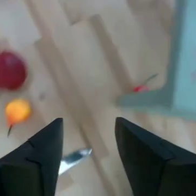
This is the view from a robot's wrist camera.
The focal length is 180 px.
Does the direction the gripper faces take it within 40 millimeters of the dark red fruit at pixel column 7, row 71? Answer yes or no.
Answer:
no
